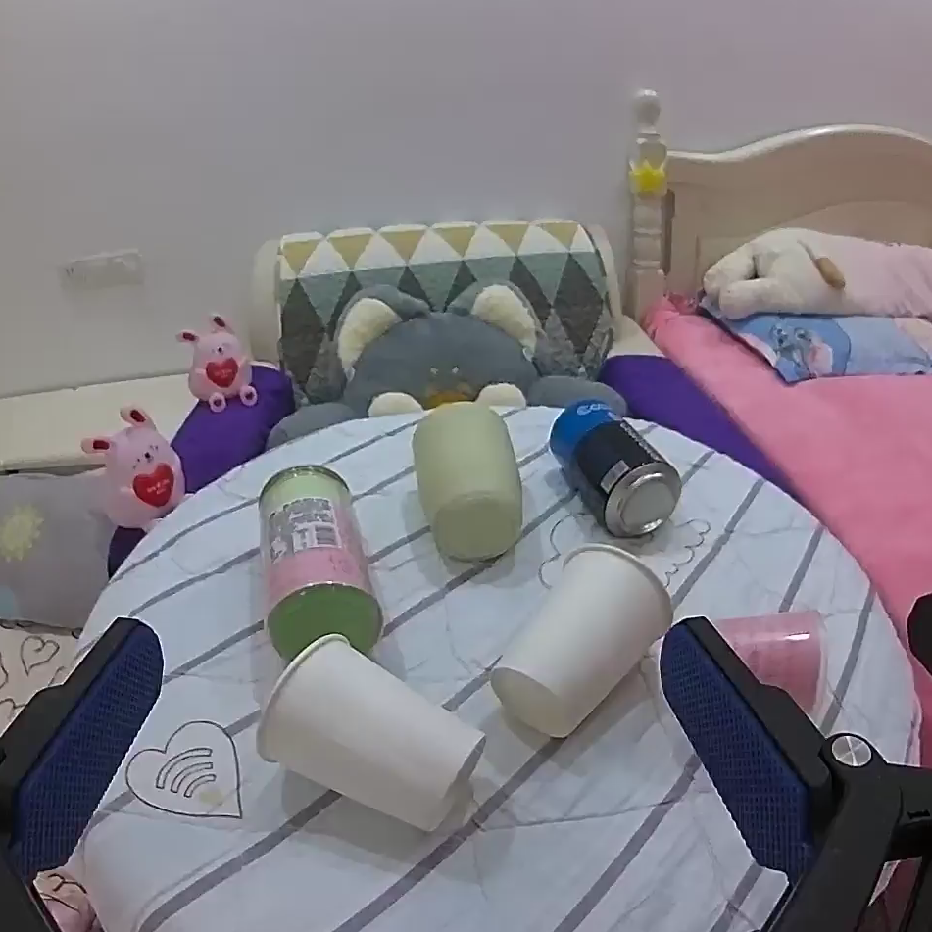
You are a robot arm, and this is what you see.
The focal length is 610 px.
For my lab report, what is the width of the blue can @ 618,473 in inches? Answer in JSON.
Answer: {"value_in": 2.5}
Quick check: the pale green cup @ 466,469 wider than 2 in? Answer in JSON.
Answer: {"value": true}
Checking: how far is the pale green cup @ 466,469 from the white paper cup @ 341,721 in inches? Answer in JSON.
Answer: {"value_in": 8.1}
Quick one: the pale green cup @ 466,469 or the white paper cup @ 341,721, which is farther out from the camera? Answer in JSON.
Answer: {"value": "pale green cup"}
